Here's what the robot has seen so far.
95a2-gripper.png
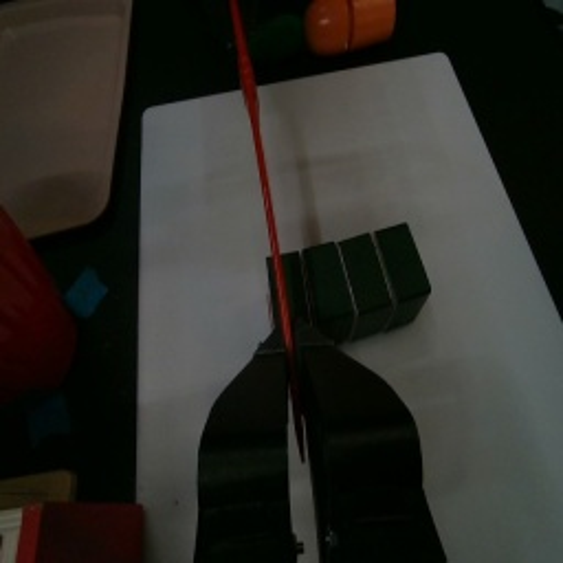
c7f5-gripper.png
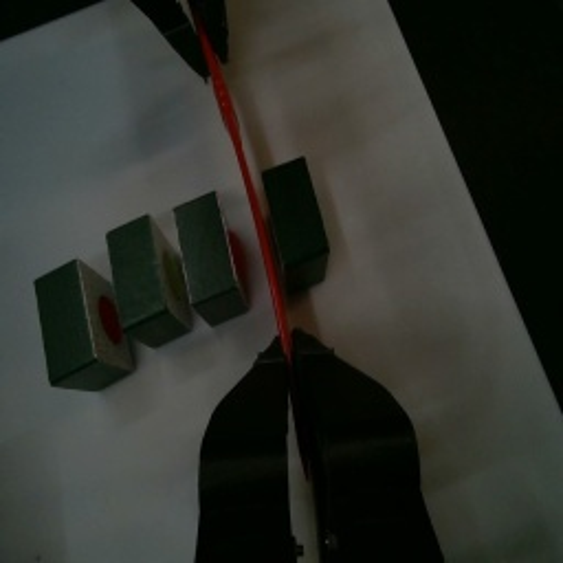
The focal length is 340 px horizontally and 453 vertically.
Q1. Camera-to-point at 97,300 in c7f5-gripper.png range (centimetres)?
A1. 14.7 cm

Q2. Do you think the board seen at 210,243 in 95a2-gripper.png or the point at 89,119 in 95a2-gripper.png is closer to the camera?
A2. the board seen at 210,243 in 95a2-gripper.png

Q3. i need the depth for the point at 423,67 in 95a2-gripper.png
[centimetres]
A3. 27.3 cm

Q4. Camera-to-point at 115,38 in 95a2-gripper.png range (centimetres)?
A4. 31.1 cm

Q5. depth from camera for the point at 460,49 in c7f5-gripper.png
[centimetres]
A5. 19.3 cm

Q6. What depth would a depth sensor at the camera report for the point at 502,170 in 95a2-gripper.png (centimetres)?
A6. 23.5 cm

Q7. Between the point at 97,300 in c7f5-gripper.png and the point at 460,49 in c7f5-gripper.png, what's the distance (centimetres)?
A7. 21.6 cm

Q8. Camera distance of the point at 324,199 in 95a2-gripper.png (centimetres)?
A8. 23.3 cm

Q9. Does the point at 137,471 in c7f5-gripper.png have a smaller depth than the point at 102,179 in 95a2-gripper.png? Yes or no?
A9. yes

